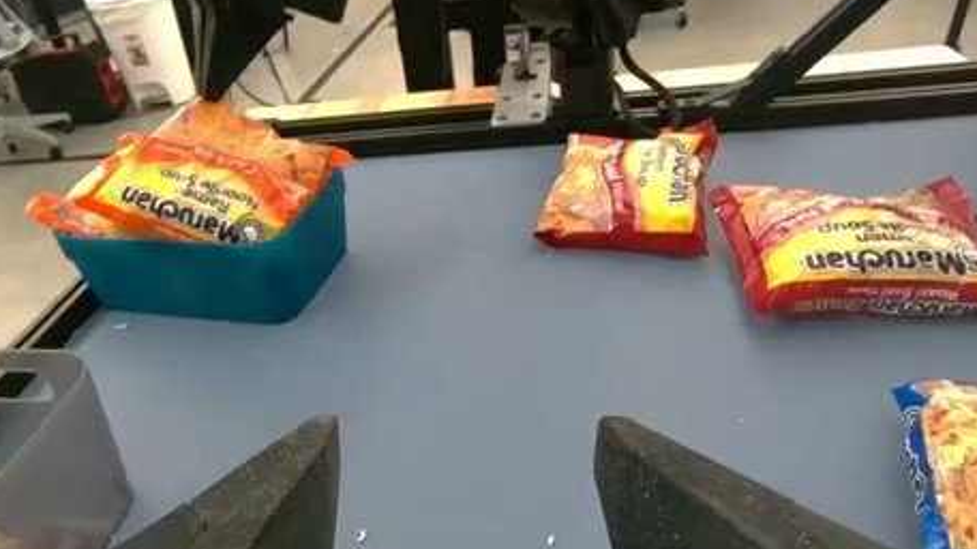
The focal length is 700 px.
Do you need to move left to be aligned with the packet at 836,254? no
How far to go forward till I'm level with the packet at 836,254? 10.4 inches
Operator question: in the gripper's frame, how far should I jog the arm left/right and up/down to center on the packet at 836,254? right 8.6 inches, then down 1.4 inches
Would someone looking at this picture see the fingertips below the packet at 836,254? yes
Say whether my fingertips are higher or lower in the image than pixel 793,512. higher
